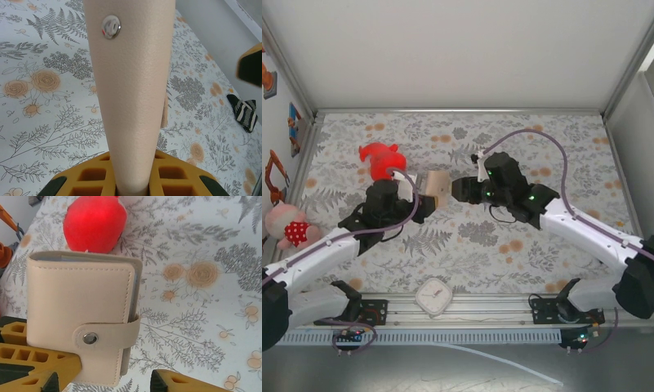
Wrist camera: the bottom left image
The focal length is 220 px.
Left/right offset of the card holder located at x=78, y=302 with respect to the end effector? Left: 1.7cm.
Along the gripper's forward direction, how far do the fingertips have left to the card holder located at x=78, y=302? About 5.6cm.
